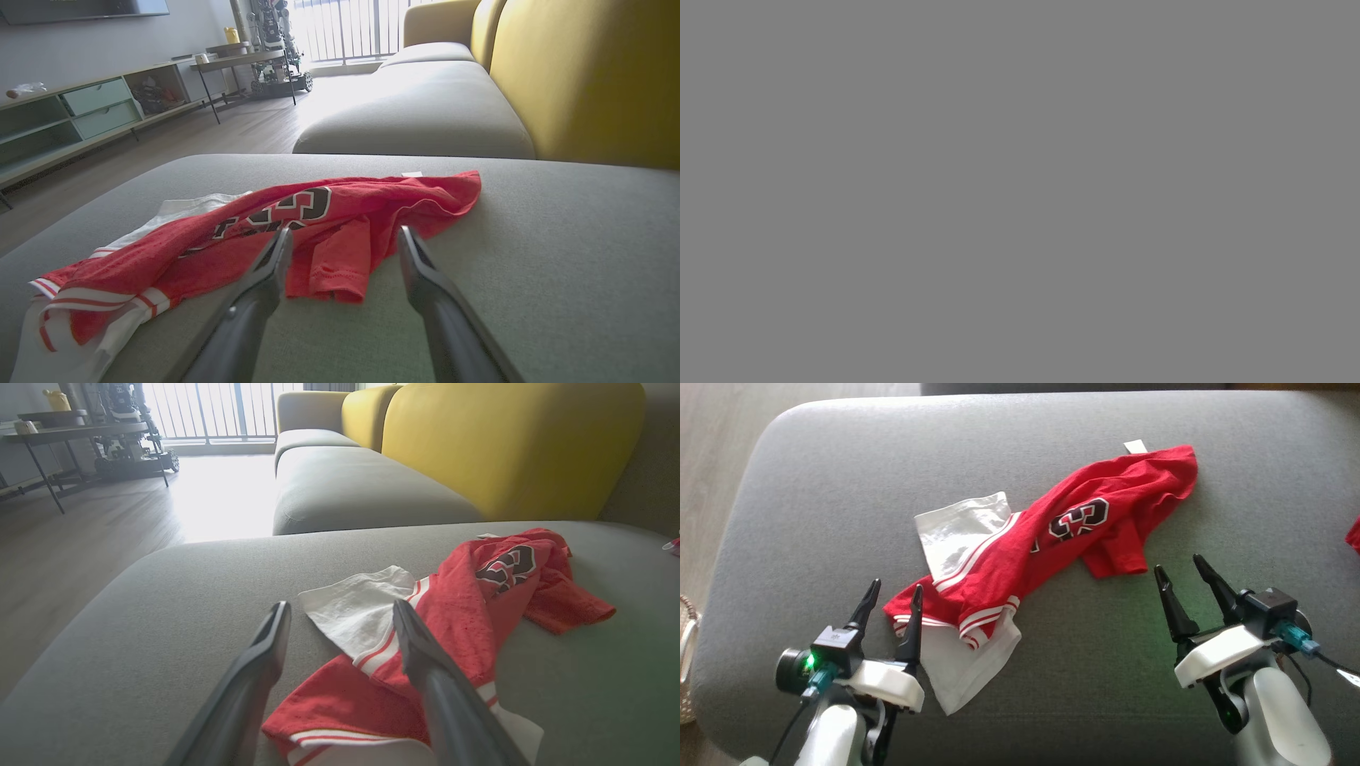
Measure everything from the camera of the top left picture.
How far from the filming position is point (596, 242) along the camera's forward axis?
0.22 metres

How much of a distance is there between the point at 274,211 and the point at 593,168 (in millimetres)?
408

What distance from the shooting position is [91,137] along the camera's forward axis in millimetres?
1702

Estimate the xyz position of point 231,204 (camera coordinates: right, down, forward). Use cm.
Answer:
(-10.6, -0.8, 25.3)

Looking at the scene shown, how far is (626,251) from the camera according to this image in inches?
8.20

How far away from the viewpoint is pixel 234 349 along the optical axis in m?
0.06

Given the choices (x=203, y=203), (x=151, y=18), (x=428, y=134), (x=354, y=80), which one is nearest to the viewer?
(x=203, y=203)

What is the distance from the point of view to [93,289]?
0.19m

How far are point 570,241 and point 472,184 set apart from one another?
95 millimetres

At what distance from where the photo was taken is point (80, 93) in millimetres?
1572

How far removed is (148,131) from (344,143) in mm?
2543

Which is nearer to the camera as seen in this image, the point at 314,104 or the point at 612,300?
the point at 612,300

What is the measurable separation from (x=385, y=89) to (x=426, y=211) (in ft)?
2.50

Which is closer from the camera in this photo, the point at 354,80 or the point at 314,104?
the point at 314,104

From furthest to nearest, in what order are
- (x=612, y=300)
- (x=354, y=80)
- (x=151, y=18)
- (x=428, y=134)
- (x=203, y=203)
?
(x=354, y=80), (x=151, y=18), (x=428, y=134), (x=203, y=203), (x=612, y=300)

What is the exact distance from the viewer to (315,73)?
384.0cm

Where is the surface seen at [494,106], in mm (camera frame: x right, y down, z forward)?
(396, -275, 670)

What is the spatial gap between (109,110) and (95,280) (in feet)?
7.51

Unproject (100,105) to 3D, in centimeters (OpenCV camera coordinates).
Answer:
(-161.8, -72.2, 169.5)

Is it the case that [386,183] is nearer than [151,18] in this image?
Yes

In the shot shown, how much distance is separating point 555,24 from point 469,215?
1.902 feet

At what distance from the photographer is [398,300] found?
200 millimetres

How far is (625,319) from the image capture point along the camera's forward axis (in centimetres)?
16.5
